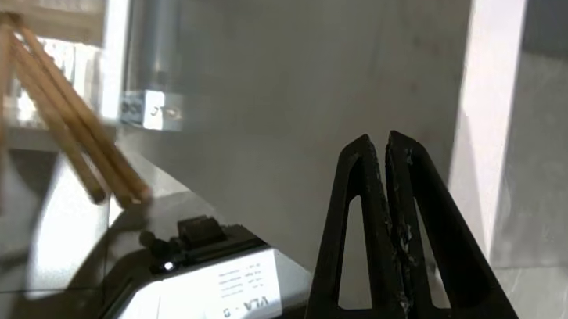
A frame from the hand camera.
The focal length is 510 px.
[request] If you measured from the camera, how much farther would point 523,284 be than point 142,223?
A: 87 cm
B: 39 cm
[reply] B
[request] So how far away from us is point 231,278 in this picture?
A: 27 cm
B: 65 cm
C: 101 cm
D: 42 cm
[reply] B
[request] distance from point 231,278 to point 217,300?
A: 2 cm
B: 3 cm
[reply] B
